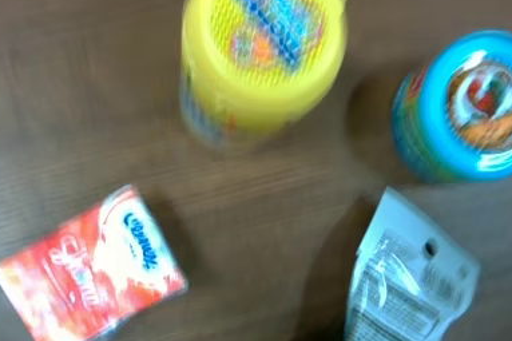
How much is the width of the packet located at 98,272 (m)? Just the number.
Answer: 0.070
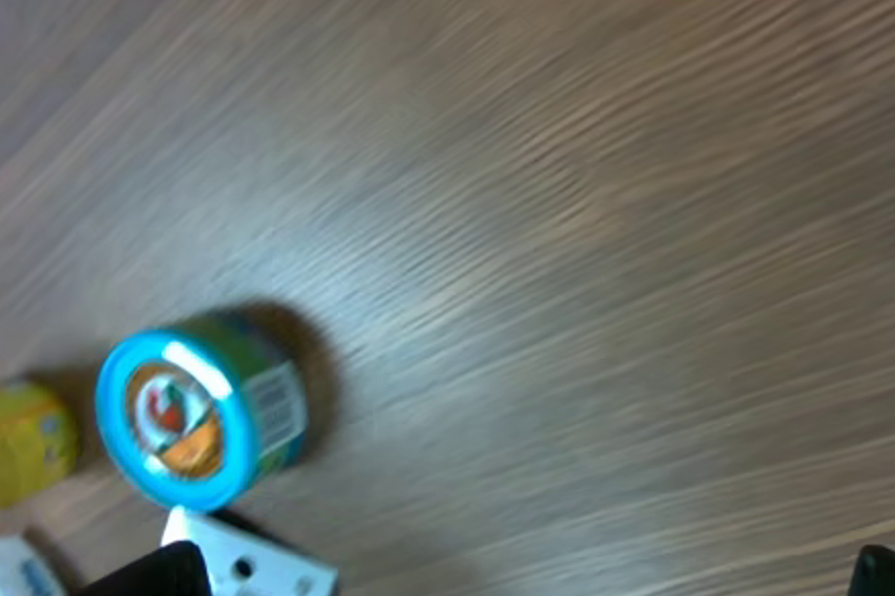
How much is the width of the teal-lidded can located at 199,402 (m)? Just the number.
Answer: 0.083
